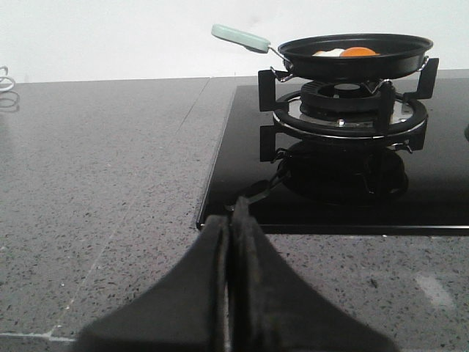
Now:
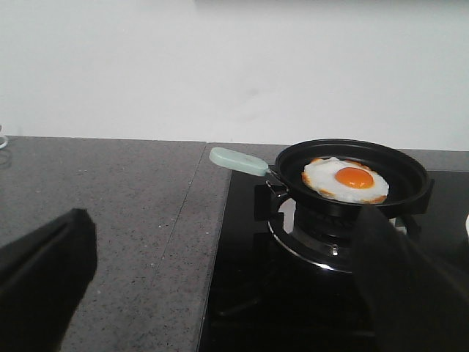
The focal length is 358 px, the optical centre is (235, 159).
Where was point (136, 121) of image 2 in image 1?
[139, 59]
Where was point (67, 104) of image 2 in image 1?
[70, 46]
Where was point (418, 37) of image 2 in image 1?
out of view
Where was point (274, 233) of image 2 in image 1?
[280, 121]
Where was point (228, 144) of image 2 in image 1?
[231, 77]
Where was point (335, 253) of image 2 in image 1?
[341, 124]
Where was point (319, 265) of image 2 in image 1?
[326, 135]
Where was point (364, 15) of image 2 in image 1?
out of view
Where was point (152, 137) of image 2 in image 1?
[155, 76]
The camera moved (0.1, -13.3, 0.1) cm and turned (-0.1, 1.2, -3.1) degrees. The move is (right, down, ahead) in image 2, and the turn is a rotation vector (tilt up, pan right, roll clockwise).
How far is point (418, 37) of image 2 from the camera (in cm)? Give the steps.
In image 1: out of view, so can't triangulate
Estimated depth ≈ 60.2 cm
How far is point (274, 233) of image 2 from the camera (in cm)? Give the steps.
In image 1: (280, 121)
Lens distortion: small
Without the rotation = (280, 121) rotated by (0.1, -1.2, 3.1) degrees = (274, 123)
Shift in y = 123 - 233 = -110 px
Pixels from centre = 123 - 159 = -36 px
Depth = (focal length × move down - pixels from centre × move ahead) / shift = (358 × (-13.3) - (-36) × 0.1) / (-110) = (-4761.4 - (-3.6)) / (-110) = -4757.8 / (-110) = 43.3 cm
